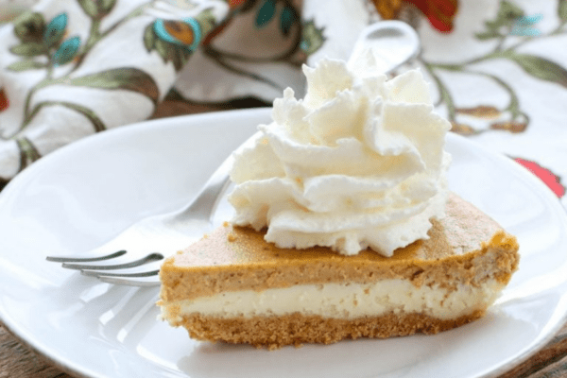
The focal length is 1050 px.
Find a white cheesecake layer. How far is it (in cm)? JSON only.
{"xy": [340, 301], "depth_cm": 32.0}
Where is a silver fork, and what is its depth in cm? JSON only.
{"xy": [209, 197], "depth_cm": 36.9}
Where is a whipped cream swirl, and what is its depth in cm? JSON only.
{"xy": [346, 163], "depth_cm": 31.5}
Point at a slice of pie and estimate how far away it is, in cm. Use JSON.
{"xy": [337, 284], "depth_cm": 31.7}
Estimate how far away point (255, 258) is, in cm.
31.3
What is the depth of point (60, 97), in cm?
41.2
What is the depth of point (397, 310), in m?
0.32
